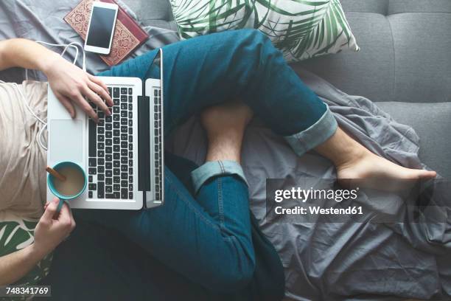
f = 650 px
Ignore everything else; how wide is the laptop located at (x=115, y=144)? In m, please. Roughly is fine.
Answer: 0.27 metres.
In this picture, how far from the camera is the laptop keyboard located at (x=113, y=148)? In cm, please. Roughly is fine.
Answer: 150 centimetres.
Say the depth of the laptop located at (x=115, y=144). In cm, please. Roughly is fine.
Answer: 150 centimetres.
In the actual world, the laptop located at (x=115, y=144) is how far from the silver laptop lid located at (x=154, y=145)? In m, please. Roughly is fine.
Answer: 0.09 metres.
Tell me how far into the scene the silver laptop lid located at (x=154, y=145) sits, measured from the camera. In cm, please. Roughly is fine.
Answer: 150 centimetres.
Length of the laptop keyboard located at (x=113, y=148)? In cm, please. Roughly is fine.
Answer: 25 centimetres.
